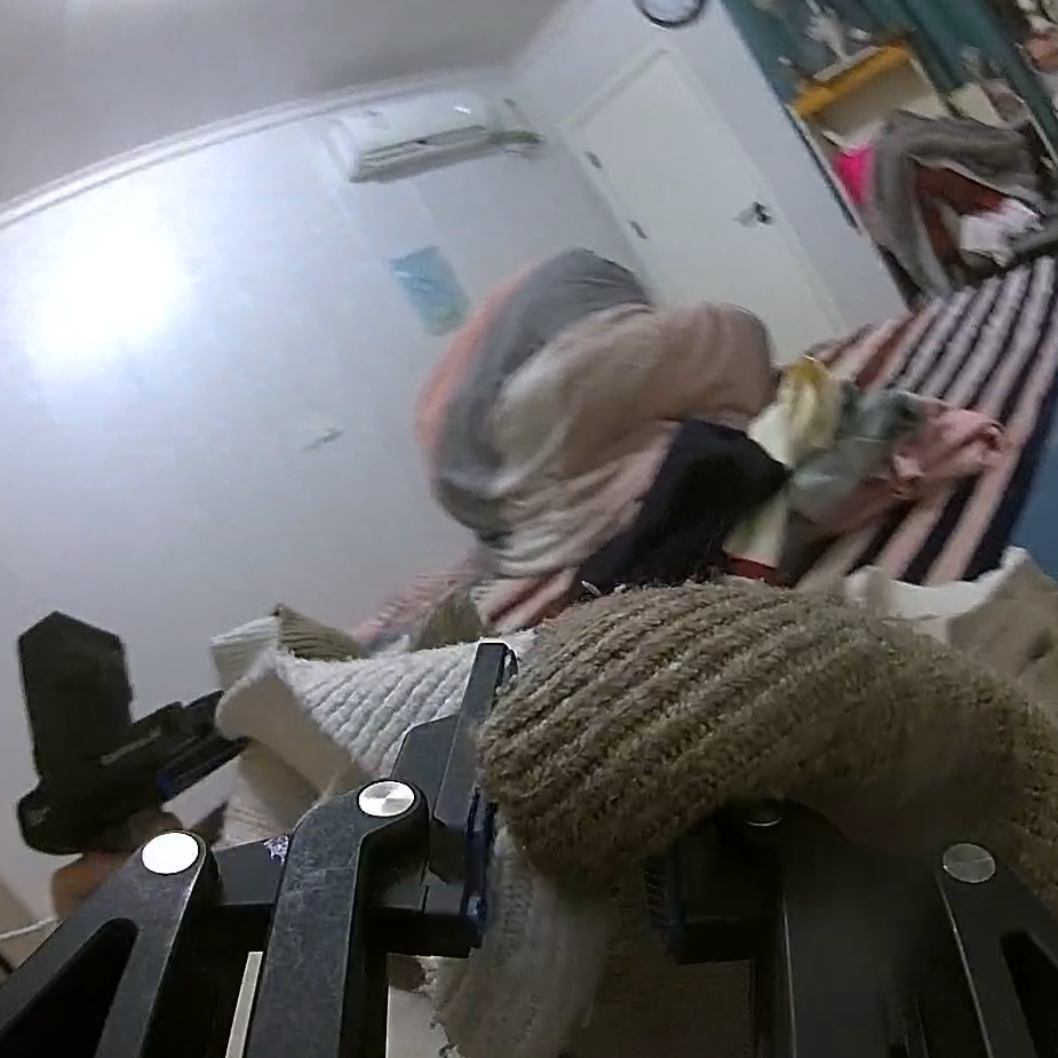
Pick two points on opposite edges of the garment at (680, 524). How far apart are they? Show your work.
Actual size ≈ 9.2 cm
Edges: (644, 499), (721, 554)
Apparent size = √((721 - 644)² + (554 - 499)²) = 95 px
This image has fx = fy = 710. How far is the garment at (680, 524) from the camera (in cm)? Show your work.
Distance from the camera = focal length · actual size / apparent size = 710 · 9.2 / 95 = 68.8 cm
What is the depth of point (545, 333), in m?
1.142
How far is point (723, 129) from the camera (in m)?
3.115
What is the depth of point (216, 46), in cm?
214.5
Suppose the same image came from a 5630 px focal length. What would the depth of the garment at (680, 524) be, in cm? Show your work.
Distance from the camera = focal length · actual size / apparent size = 5630 · 9.2 / 95 = 545.2 cm
